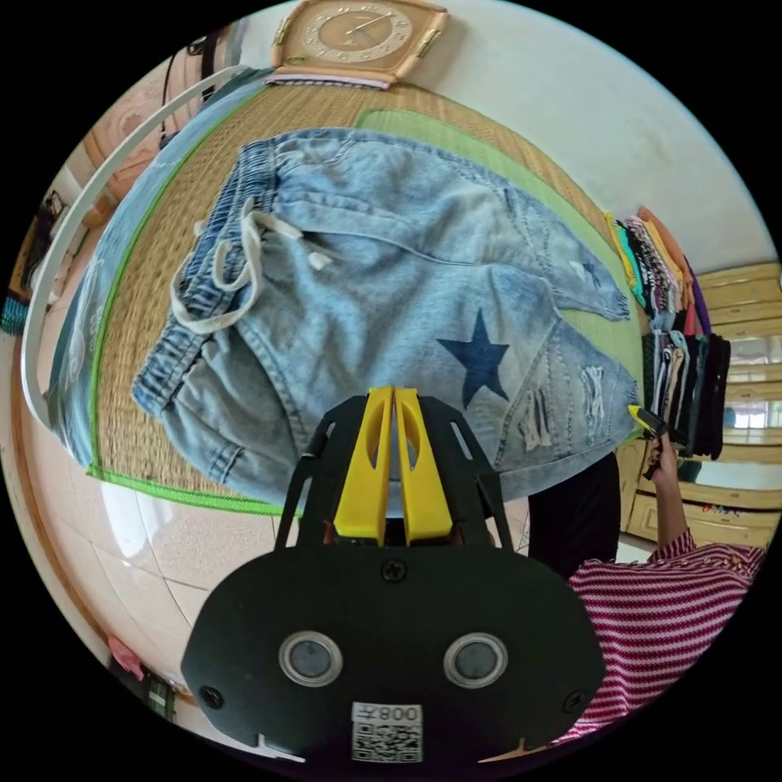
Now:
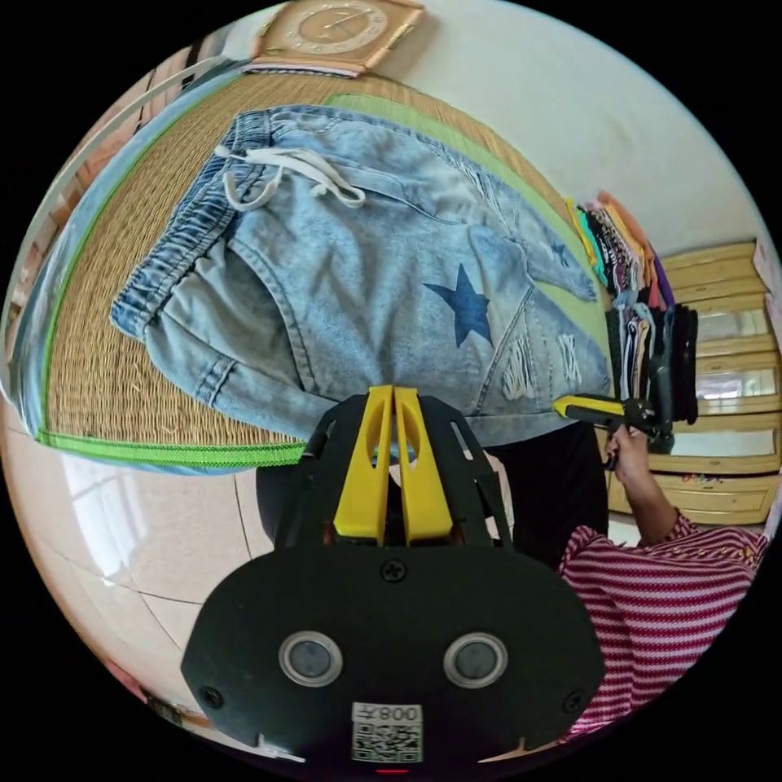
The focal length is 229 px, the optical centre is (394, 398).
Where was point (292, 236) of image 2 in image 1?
[295, 310]
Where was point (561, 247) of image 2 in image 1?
[594, 264]
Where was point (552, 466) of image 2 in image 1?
[563, 505]
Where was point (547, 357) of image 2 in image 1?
[569, 397]
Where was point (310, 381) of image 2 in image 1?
hidden
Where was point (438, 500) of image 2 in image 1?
on the gripper
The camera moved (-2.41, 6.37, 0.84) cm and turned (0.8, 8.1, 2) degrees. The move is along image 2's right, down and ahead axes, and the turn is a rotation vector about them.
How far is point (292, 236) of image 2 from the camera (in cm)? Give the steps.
Match in image 1: (295, 310)
Lens distortion: too large to triangulate
Estimated depth: about 14.4 cm
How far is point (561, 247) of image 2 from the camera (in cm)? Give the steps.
Match in image 1: (594, 264)
Lens distortion: too large to triangulate
Estimated depth: about 46.4 cm
